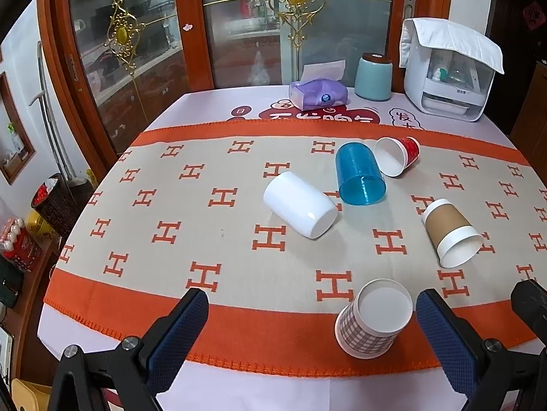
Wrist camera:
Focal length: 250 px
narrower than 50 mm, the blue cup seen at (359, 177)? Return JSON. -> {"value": false}
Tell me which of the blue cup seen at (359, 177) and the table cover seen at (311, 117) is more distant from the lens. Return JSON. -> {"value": "table cover"}
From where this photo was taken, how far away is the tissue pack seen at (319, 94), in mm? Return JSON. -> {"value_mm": 581}
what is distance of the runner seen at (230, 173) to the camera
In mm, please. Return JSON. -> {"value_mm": 439}
